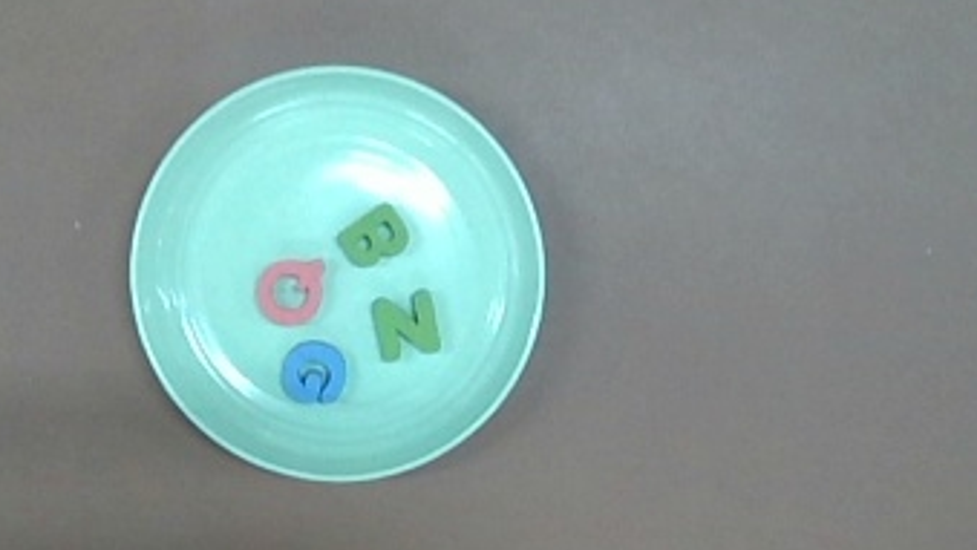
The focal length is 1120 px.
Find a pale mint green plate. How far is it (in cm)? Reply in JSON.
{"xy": [353, 174], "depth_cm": 54.4}
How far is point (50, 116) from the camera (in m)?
0.544
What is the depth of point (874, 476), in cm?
57.3
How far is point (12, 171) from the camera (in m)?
0.547
